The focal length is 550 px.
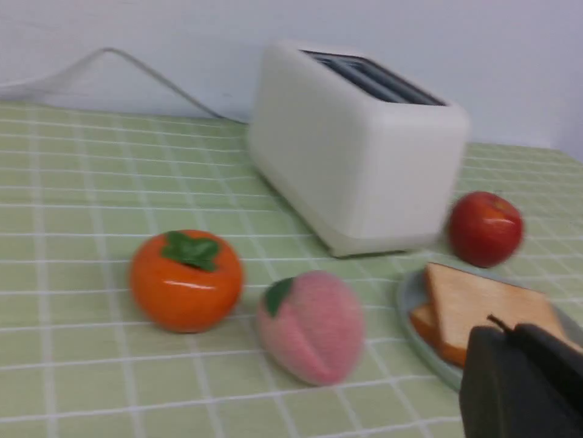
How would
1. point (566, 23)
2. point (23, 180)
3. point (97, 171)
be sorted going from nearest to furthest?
point (23, 180) → point (97, 171) → point (566, 23)

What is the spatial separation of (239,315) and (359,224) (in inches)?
5.76

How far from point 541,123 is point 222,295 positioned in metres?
0.95

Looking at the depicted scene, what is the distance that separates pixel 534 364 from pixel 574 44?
1.11 meters

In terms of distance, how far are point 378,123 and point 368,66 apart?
190mm

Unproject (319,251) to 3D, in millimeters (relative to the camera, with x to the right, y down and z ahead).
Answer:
(28, 32, 543)

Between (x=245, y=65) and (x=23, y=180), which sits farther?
(x=245, y=65)

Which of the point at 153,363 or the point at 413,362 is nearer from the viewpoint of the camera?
the point at 153,363

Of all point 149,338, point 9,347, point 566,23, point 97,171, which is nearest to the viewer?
point 9,347

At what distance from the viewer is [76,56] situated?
694mm

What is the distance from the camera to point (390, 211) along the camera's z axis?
513 mm

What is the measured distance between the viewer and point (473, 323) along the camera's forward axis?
44.3 centimetres

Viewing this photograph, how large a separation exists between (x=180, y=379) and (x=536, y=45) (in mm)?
921

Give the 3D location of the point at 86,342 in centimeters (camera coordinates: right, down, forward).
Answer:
(-13.5, 8.1, 36.3)

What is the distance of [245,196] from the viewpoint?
1.986 feet

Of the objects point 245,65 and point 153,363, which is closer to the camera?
point 153,363

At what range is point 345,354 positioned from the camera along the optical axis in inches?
14.18

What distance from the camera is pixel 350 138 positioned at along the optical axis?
0.48 meters

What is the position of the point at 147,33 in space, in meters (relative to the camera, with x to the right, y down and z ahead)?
(-0.186, -0.239, 0.715)

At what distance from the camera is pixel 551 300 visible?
23.35 inches

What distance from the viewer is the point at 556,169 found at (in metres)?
1.05

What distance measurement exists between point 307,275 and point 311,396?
83mm

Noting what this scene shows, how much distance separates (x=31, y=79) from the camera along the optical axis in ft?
2.24
